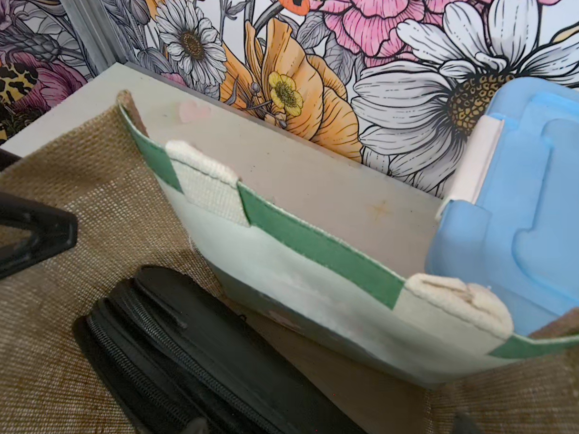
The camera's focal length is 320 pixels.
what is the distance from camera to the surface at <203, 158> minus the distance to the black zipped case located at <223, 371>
-2.4 cm
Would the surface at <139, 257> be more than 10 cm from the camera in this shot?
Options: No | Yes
Yes
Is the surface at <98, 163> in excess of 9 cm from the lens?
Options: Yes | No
Yes
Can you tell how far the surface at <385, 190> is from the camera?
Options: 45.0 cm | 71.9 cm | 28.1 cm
45.0 cm
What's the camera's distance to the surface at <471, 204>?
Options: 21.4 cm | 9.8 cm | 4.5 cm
21.4 cm
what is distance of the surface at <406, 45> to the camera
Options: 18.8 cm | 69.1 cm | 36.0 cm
36.0 cm
